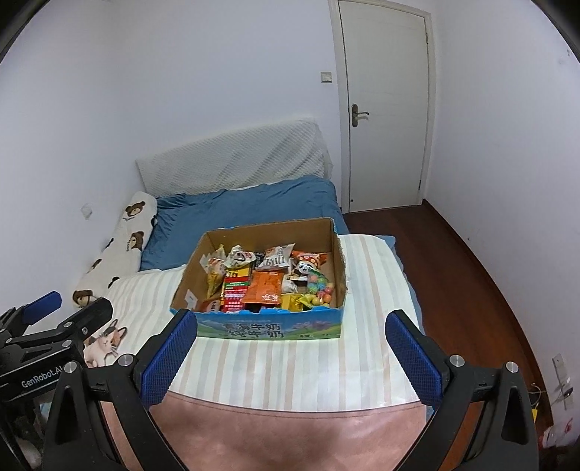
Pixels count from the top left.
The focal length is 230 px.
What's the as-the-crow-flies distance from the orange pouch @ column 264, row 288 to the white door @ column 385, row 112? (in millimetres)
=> 1762 millimetres
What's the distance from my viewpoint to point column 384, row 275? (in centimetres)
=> 49.1 centimetres
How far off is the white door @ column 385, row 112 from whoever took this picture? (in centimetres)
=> 154.9 centimetres
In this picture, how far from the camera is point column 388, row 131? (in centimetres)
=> 165.7 centimetres
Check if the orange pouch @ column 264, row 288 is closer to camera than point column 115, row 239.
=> yep
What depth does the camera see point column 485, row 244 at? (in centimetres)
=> 127.9 centimetres
